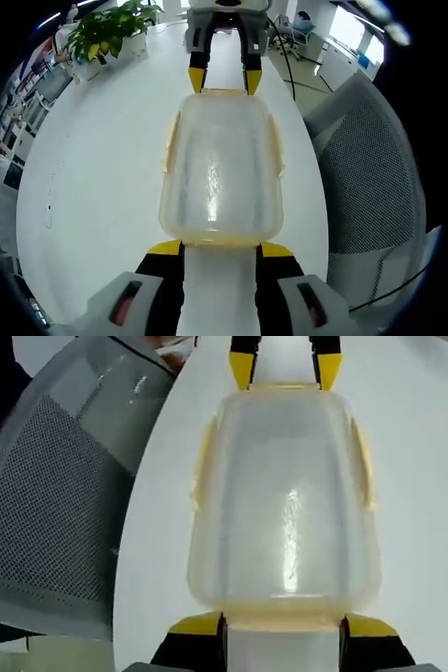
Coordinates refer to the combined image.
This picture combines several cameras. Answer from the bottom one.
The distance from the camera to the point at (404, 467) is 7.7 inches.
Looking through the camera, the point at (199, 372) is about 13.7 inches away.
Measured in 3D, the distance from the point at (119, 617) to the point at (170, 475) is 6.4 inches.
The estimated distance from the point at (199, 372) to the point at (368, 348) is 12.8 inches.
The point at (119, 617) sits 7.9 inches from the camera.
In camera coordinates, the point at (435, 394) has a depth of 9.2 inches.
